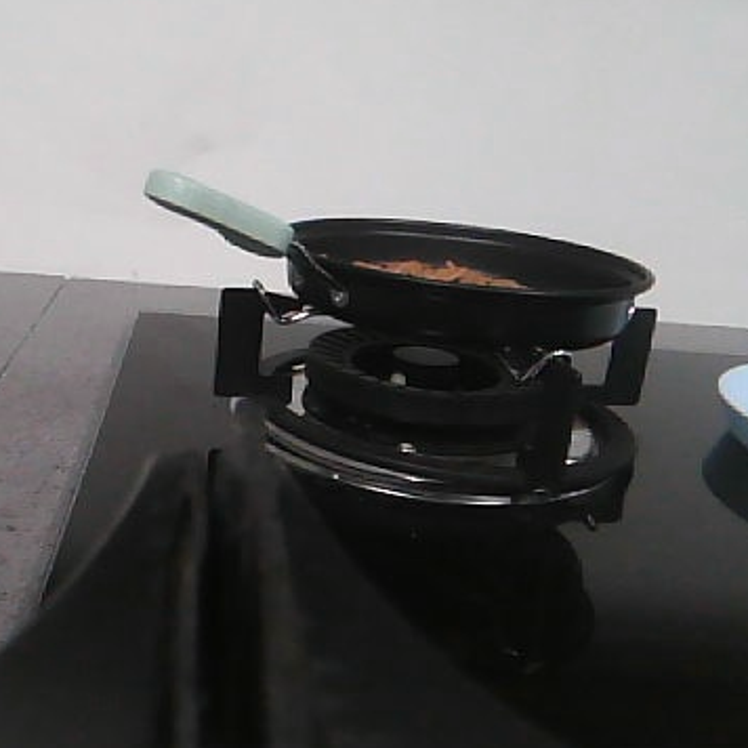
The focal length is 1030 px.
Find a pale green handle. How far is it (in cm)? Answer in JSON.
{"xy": [255, 230], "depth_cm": 39.0}
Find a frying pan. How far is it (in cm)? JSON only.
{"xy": [572, 303], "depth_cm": 39.2}
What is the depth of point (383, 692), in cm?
7.0
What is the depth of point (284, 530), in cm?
10.2
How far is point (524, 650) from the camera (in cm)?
31.5
